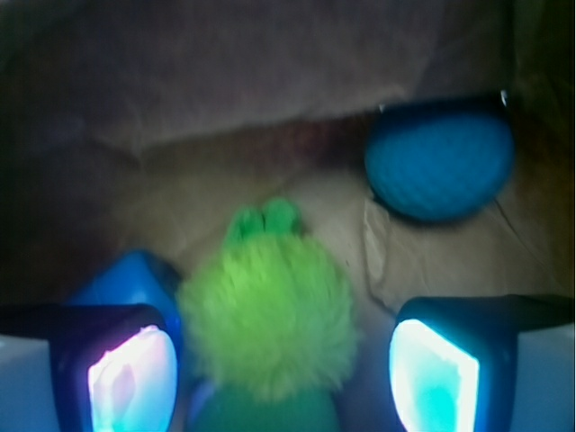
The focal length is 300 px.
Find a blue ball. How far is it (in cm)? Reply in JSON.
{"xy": [438, 161], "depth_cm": 7.3}
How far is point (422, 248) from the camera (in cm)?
9.6
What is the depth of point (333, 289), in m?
0.07
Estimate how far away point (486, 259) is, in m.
0.09
